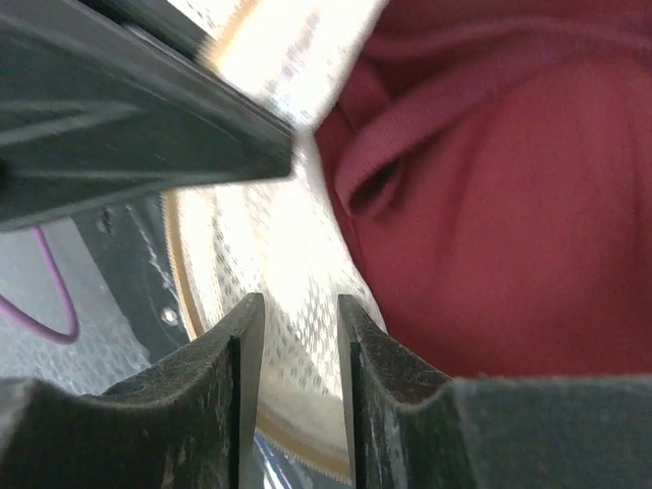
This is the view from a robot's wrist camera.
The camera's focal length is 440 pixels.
- Camera-to-bra at column 547, row 225 range (m)? Digits only.
= 0.127
- Please report the distance between the lens and the spot at pixel column 459, row 246. Report lengths in m. Digits only.
= 0.140
- What depth would a depth sensor at the camera report for the spot at pixel column 620, row 251 (m)? Digits only.
= 0.121
- Camera-to-spot at pixel column 472, row 330 range (m)? Digits only.
= 0.140
- Report the depth value at the spot at pixel column 642, row 220. Report lengths in m. Digits only.
= 0.118
- Guess how far the spot at pixel column 594, row 229 is from the lens. Report lengths in m. Digits only.
= 0.123
- What is the distance between the camera and the spot at pixel column 611, row 205 (m)? Digits only.
= 0.120
- Determine the distance from the spot at pixel column 472, row 330 to the bra at column 547, row 225. Report lengths in m. Digits only.
= 0.039
